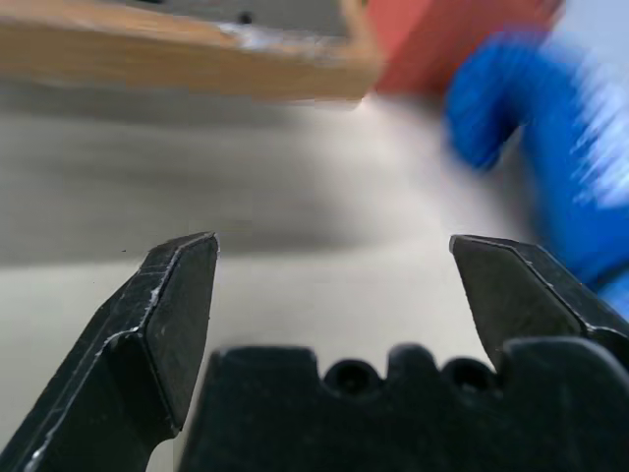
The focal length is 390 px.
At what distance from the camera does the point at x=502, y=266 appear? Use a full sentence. In this image, the depth of the point at x=502, y=266 is roughly 8.1cm.
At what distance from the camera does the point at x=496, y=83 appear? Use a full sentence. In this image, the depth of the point at x=496, y=83 is roughly 25.9cm.
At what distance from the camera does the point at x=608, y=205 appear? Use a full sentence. In this image, the depth of the point at x=608, y=205 is roughly 22.8cm.
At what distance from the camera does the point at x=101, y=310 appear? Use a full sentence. In this image, the depth of the point at x=101, y=310 is roughly 6.3cm.
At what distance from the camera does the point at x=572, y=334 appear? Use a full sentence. In this image, the depth of the point at x=572, y=334 is roughly 6.1cm.
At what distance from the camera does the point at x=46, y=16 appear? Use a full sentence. In this image, the depth of the point at x=46, y=16 is roughly 9.2cm.
